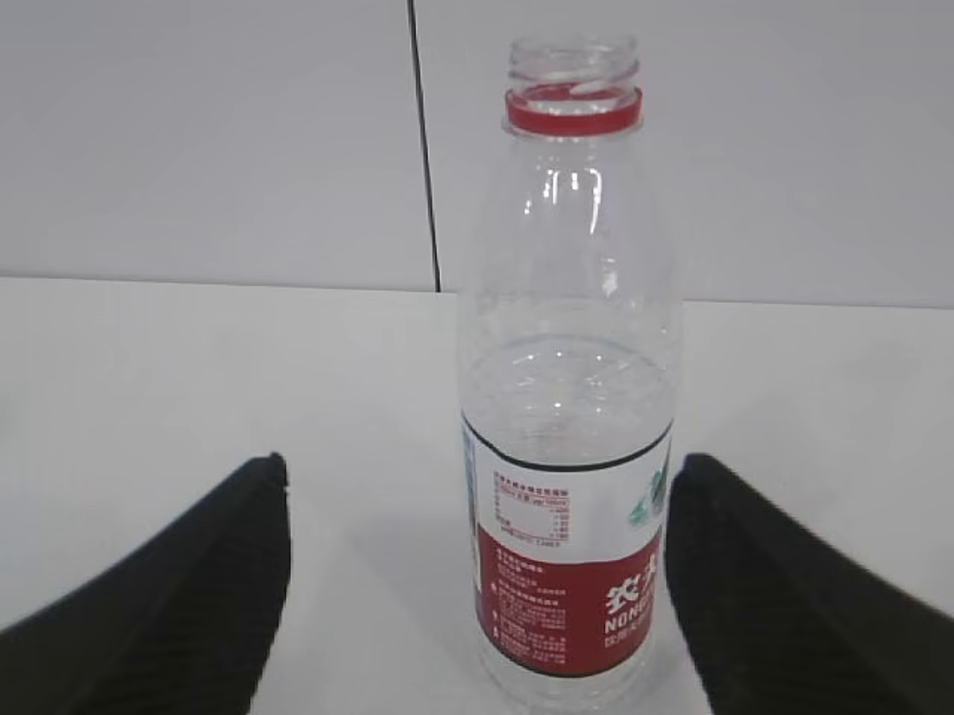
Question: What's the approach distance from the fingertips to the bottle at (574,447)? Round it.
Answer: Around 6 centimeters.

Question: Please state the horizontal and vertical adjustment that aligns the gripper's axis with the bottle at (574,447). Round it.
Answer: Right by 3 centimeters, down by 3 centimeters.

